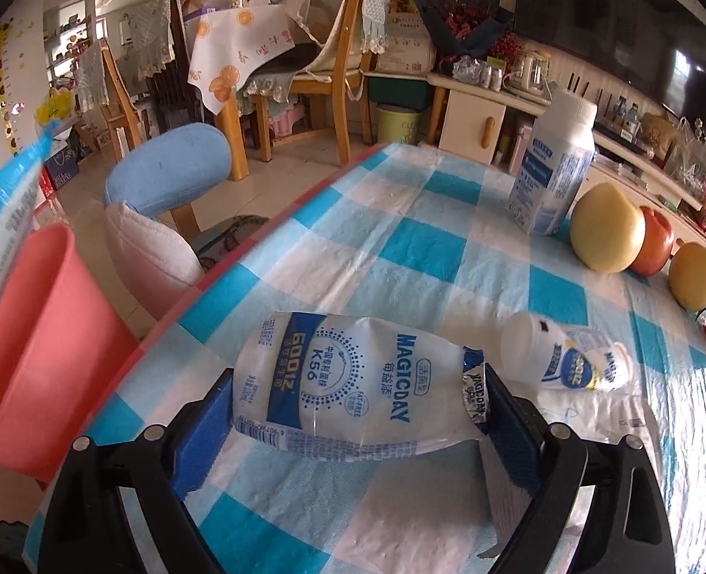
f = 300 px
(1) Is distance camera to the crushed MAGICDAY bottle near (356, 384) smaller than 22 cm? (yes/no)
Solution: Yes
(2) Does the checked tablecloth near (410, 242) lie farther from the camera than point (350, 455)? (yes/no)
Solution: Yes
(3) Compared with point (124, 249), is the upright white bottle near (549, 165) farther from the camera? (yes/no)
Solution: No
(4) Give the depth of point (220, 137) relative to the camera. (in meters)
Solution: Roughly 0.466 m
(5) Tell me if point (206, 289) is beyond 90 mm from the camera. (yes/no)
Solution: Yes
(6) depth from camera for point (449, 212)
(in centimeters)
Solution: Roughly 24.9 cm
